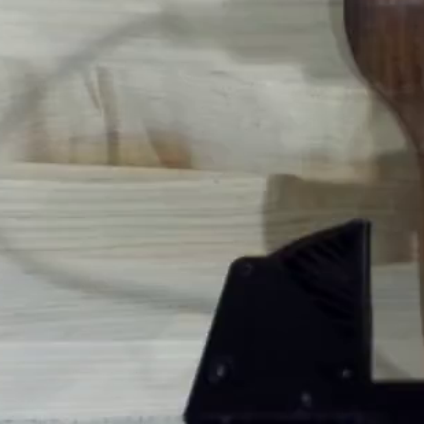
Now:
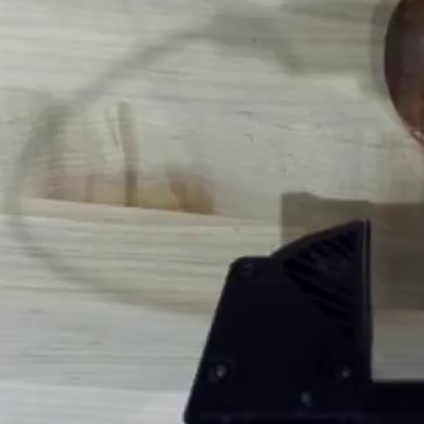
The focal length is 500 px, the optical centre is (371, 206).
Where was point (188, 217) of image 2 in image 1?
[170, 173]
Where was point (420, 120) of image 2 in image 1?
[379, 72]
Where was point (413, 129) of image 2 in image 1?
[373, 81]
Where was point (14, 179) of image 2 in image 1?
out of view
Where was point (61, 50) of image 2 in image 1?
[37, 18]
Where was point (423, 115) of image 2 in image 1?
[381, 68]
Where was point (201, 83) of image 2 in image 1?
[174, 45]
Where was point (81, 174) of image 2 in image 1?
[65, 137]
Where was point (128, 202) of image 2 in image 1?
[111, 161]
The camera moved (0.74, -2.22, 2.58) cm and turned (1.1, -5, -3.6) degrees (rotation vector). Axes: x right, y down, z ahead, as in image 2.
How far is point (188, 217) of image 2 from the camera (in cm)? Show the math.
Same point in image 1: (170, 173)
Lens distortion: small
Corrected for the turn = (170, 173) rotated by (-1.1, 5, 3.6) degrees = (221, 173)
Parallax in y = 173 - 217 = -44 px
Pixels from centre = 173 - 206 = -33 px
Depth = (focal length * move down - pixels from centre * move ahead) / parallax = (500 * (-2.22) - (-33) * 2.58) / (-44) = (-1110 - (-85.14)) / (-44) = -1024.86 / (-44) = 23.3 cm
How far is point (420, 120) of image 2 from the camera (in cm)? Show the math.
Same point in image 1: (379, 72)
Lens distortion: small
Corrected for the turn = (379, 72) rotated by (-1.1, 5, 3.6) degrees = (431, 84)
Parallax in y = 84 - 120 = -36 px
Pixels from centre = 84 - 206 = -122 px
Depth = (focal length * move down - pixels from centre * move ahead) / parallax = (500 * (-2.22) - (-122) * 2.58) / (-36) = (-1110 - (-314.76)) / (-36) = -795.24 / (-36) = 22.1 cm
